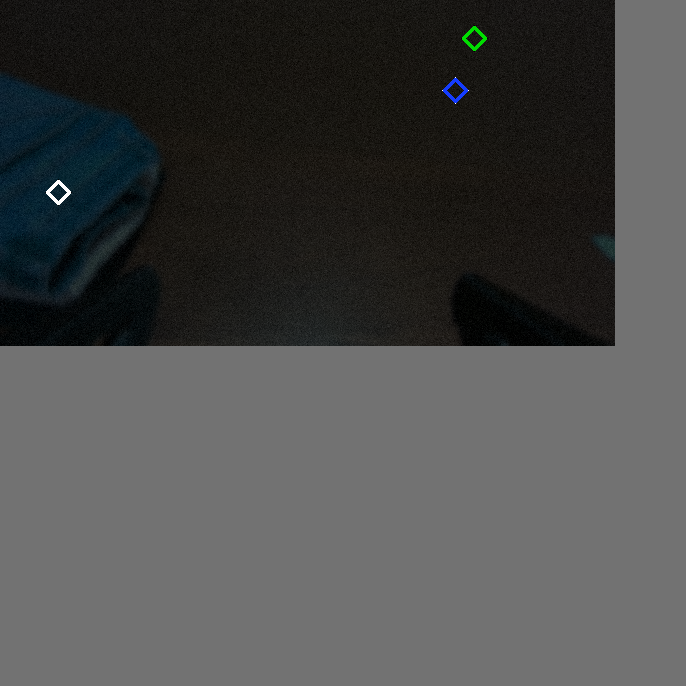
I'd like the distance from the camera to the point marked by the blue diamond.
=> around 58.6 cm
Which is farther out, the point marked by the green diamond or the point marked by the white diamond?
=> the point marked by the green diamond
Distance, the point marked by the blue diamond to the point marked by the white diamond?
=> around 62.0 cm
